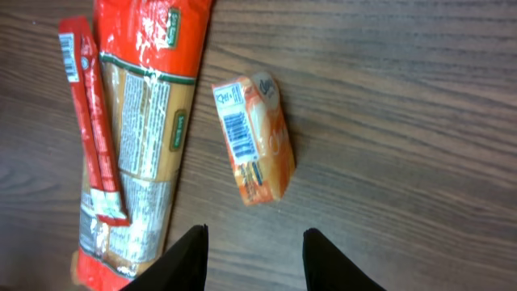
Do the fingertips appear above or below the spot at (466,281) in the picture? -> The fingertips appear above the spot at (466,281) in the picture.
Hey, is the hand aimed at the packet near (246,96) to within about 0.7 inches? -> No
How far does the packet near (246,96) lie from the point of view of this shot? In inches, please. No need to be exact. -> The depth of the packet near (246,96) is 6 inches.
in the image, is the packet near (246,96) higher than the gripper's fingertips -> Yes.
